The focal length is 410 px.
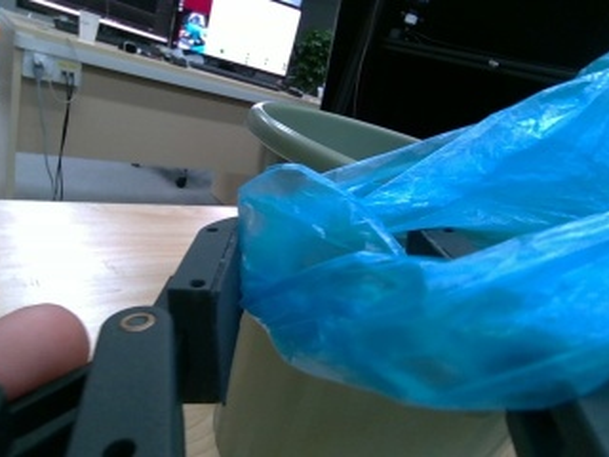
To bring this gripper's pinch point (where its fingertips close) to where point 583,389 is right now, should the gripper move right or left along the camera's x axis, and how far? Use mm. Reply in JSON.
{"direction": "right", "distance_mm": 35}

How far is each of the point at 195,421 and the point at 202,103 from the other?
1661 millimetres

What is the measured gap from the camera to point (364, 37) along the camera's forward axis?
1.577 meters

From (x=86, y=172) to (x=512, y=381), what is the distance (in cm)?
263.0

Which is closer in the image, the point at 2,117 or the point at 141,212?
the point at 141,212

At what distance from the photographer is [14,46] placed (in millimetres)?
1272

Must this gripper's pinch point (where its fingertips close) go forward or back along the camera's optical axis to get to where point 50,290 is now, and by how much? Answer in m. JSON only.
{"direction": "forward", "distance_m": 0.221}

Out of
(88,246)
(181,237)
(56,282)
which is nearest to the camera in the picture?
(56,282)

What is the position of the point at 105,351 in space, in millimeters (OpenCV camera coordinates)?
(-31, 19, 62)

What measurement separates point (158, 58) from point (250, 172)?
2.180 ft

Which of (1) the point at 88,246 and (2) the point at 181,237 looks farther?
(2) the point at 181,237

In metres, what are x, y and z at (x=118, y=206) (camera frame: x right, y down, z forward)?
(-0.237, -0.028, 0.518)

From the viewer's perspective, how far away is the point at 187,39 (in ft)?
6.588

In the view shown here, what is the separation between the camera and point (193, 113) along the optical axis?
5.717 feet

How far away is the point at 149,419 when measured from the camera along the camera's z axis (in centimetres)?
5.3

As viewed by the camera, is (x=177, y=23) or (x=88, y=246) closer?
(x=88, y=246)

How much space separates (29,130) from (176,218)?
1211mm

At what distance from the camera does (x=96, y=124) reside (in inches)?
59.73

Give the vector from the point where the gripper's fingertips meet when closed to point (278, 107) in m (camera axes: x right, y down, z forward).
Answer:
(-0.020, -0.077, 0.124)

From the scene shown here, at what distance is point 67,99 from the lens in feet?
4.610

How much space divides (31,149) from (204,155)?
0.684 metres

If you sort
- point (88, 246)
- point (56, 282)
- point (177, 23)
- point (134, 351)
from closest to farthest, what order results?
point (134, 351), point (56, 282), point (88, 246), point (177, 23)

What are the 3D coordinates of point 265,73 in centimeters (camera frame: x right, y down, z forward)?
(-21.4, -84.1, 223.0)

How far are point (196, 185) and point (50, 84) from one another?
1.359 m

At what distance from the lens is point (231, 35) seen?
6.798 ft

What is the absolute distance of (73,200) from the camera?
6.402 ft

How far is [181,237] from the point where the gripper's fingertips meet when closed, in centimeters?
41.3
